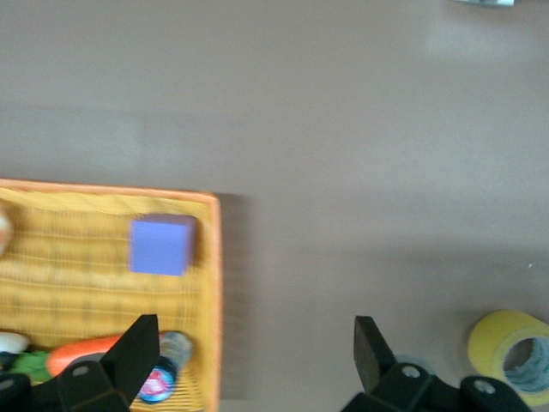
Q: So is the surface at <151, 33> further from the camera than 60 cm, would you say?
A: no
Q: What's the distance from my viewpoint to the surface at <298, 48>?
A: 42.3 cm
Q: Checking: how far is the surface at <326, 361> from the surface at <313, 151>?
A: 29.0 cm
Q: does the surface at <326, 361> exceed 100 cm in distance from the camera
A: no
